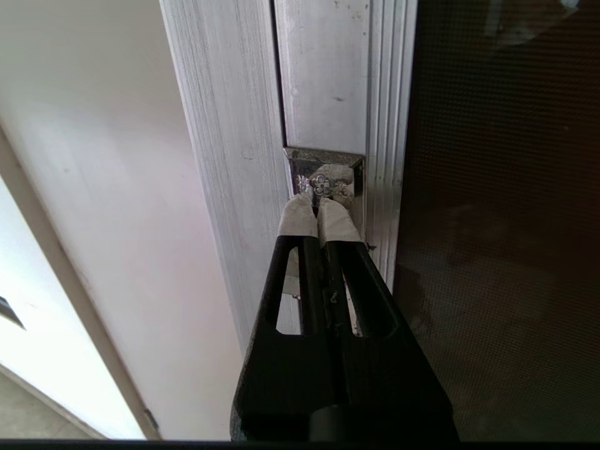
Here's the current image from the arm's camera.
depth margin the spot at (193, 368) over the spot at (210, 296): 18.7 cm
depth margin the spot at (148, 369) over the spot at (124, 252): 26.4 cm
depth margin the spot at (84, 194) over the spot at (56, 97): 10.9 cm
